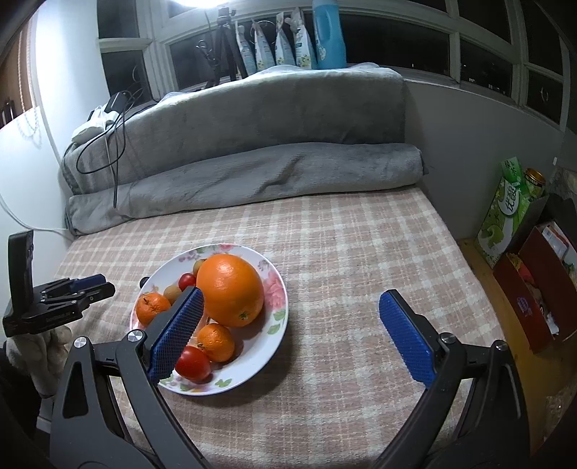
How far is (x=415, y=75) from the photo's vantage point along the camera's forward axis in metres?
0.84

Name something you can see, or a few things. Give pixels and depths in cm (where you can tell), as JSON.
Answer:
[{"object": "plate", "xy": [278, 285], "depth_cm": 21.1}, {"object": "big orange", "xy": [231, 289], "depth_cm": 17.3}, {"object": "green carton", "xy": [505, 213]}]

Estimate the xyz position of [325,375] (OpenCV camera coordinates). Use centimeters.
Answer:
(3.1, 13.0, 16.3)

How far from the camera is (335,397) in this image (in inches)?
5.73

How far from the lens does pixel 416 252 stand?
250 millimetres

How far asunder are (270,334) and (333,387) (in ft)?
0.24

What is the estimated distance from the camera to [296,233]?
30.7cm

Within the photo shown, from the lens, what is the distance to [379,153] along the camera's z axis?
338 millimetres

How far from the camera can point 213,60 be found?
373 mm

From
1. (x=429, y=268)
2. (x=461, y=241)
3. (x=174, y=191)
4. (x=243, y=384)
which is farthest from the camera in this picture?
(x=461, y=241)

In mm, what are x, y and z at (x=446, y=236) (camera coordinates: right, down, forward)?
(219, 12, 255)

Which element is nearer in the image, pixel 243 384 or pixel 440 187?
pixel 243 384

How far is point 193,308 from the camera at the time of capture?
98 mm

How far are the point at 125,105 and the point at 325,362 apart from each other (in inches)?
22.48

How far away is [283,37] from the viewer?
0.51m

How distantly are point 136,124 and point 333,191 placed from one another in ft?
1.29

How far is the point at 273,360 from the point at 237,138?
0.34m

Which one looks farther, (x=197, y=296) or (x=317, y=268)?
(x=317, y=268)
